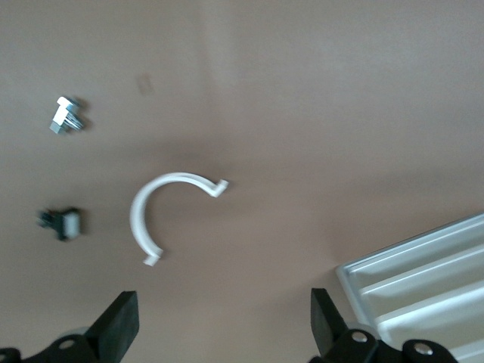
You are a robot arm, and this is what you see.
**fingertips to the small bolt near (x=66, y=115) under 60 centimetres?
[A] Yes
[B] No**
[A]

**Tell me whether the jaws would still fall short of the white curved strip near (x=138, y=215) once pushed 10 centimetres along their axis.
[A] No
[B] Yes**
[B]

**Which way is the white curved strip near (x=138, y=215) from the gripper, left or right?
[A] left
[B] right**
[A]

